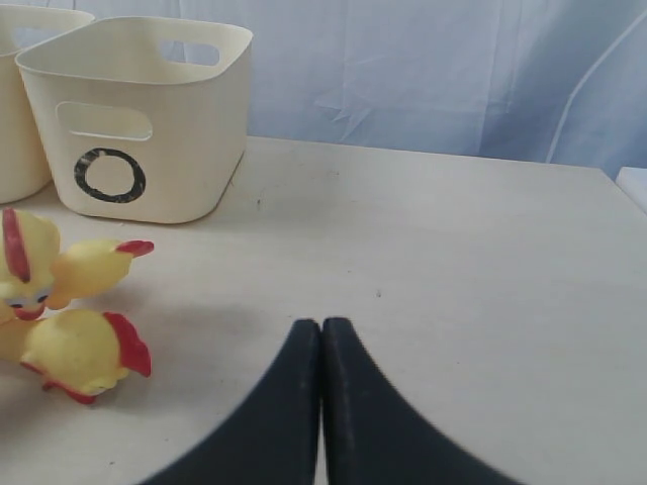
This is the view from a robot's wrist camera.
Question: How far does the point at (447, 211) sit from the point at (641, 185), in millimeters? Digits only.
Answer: 260

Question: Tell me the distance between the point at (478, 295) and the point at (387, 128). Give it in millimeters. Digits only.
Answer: 419

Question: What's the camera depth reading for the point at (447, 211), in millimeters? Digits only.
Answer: 554

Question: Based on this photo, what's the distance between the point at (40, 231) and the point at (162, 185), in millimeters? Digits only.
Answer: 163

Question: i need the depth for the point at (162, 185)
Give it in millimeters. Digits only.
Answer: 455

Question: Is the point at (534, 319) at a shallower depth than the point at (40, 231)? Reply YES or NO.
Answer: NO

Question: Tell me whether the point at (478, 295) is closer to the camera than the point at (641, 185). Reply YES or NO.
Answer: YES

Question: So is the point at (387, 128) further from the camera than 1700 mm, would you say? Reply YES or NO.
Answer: NO

